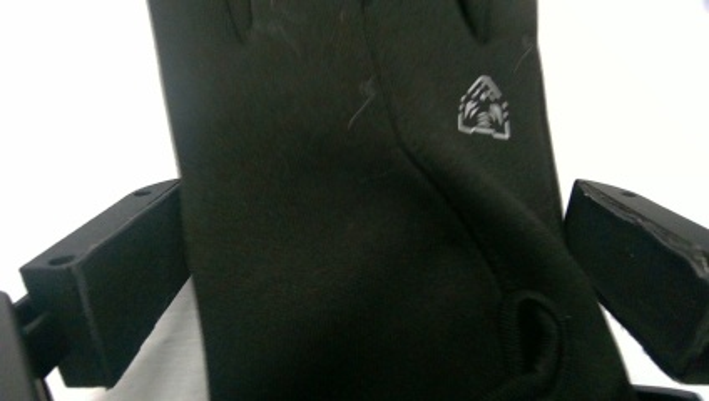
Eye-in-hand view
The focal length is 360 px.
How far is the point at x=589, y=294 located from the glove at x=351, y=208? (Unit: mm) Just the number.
58
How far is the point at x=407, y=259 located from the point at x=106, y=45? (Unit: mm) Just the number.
112
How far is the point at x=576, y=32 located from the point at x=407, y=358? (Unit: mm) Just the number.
127
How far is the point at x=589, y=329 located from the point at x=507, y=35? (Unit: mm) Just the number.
87
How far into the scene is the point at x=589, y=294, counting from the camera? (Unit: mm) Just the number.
79
